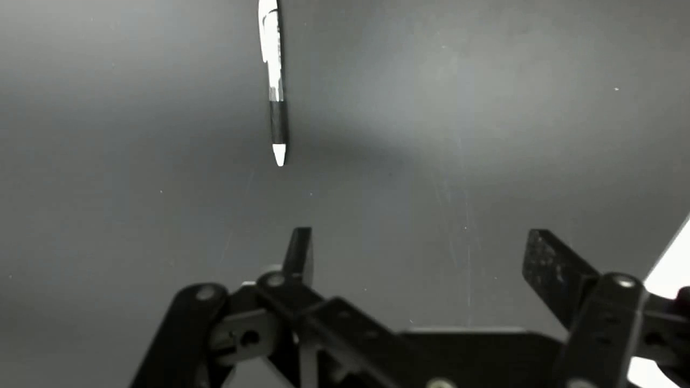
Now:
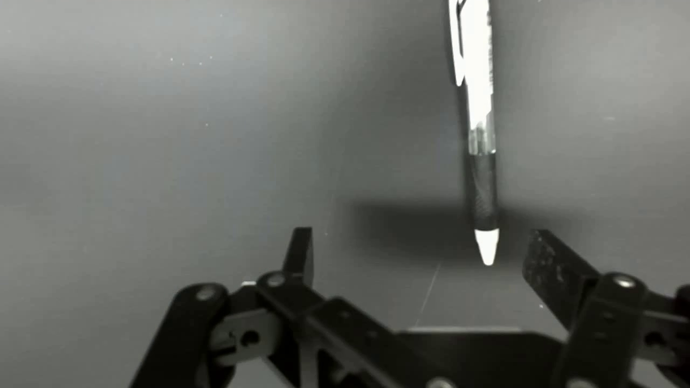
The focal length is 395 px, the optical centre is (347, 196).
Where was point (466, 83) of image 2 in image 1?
[267, 64]
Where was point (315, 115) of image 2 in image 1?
[184, 68]
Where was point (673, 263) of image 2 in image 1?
[378, 174]
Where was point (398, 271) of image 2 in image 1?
[232, 171]
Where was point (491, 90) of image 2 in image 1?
[282, 67]
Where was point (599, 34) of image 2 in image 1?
[337, 46]
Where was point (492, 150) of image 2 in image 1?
[283, 100]
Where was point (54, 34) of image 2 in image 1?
out of view
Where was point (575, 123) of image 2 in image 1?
[327, 92]
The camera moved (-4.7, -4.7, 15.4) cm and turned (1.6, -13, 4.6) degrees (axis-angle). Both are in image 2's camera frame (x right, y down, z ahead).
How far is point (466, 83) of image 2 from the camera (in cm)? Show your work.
In image 1: (267, 64)
Lens distortion: small
With the camera's turn undone = (267, 64) rotated by (-1.6, 13, -4.6) degrees = (348, 82)
Parallax in x = 348 - 466 = -118 px
Pixels from centre = 348 - 347 = 1 px
Depth = (focal length · move right - pixels from centre · move ahead) / parallax = (395 · (-4.7) - 1 · 15.4) / (-118) = (-1856.5 - 15.4) / (-118) = -1871.9 / (-118) = 15.9 cm
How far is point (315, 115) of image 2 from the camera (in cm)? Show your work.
In image 1: (184, 68)
Lens distortion: small
With the camera's turn undone = (184, 68) rotated by (-1.6, 13, -4.6) degrees = (274, 97)
Parallax in x = 274 - 315 = -41 px
Pixels from centre = 274 - 347 = -73 px
Depth = (focal length · move right - pixels from centre · move ahead) / parallax = (395 · (-4.7) - (-73) · 15.4) / (-41) = (-1856.5 - (-1124.2)) / (-41) = -732.3 / (-41) = 17.9 cm
